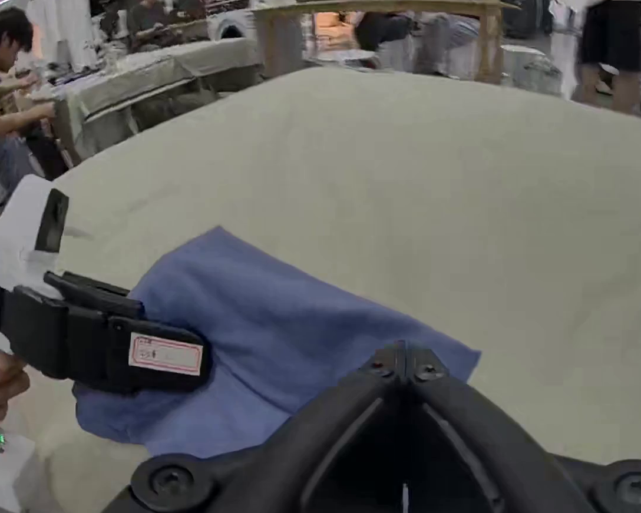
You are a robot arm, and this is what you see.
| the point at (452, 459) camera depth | 0.06 metres |
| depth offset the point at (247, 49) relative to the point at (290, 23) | -0.49 metres |
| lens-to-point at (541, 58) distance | 1.58 metres |
